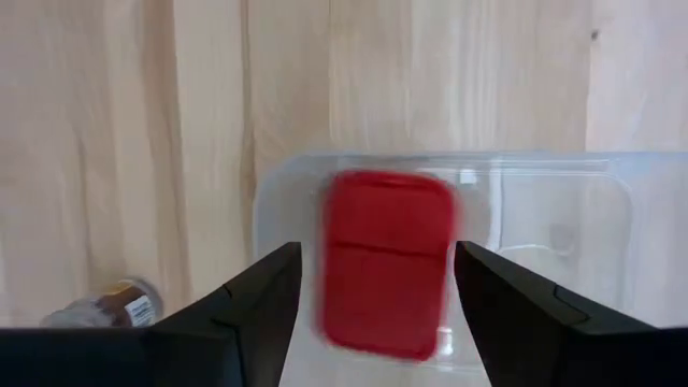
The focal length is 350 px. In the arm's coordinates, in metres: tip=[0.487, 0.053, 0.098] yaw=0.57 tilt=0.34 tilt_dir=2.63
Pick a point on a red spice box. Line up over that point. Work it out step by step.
Red spice box: at (388, 263)
Where the gripper would land: (380, 245)
Error right in the image ≈ 0.003 m
Error up in the image ≈ -0.007 m
Image right, in the arm's axes = (cos(yaw), sin(yaw)) = (cos(0.57), sin(0.57)) = (0.842, 0.540)
Image up, in the arm's axes = (-sin(yaw), cos(yaw)) = (-0.540, 0.842)
Move = error right × image right + error up × image up = 0.003 × (0.842, 0.540) + (-0.007) × (-0.540, 0.842) = (0.006, -0.004) m
Goal = tip + move = (0.487, 0.053) + (0.006, -0.004) = (0.493, 0.049) m
Length of the move = √(0.006² + (-0.004)²) = 0.007 m
Lined up before the move (within 0.02 m)? 0.007 < 0.02, so yes
